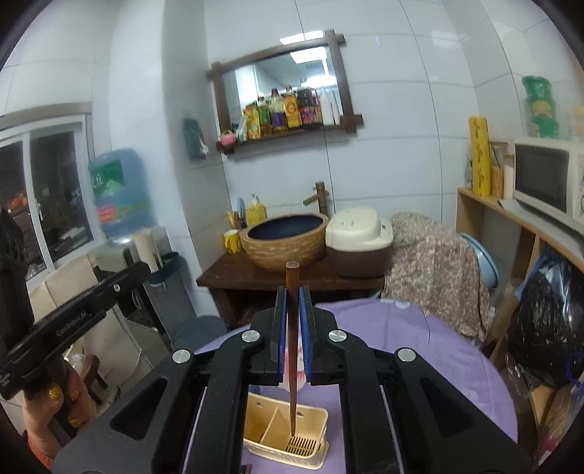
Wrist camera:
1. From the camera's point of view, is point (252, 226) more than 70 centimetres away?
yes
2. Compute the depth of point (209, 276) in camera coordinates.
about 95.1 centimetres
3. Is the distance from the camera to point (417, 95) smaller than the distance from the camera to point (258, 355)?
no
4. So how far away from us is point (475, 245) in this picture?
about 74.8 centimetres
5. What is the depth value of point (148, 307)?
about 82.6 centimetres
6. Compute the norm of the vector from point (252, 226) to point (209, 276).
about 30.9 centimetres
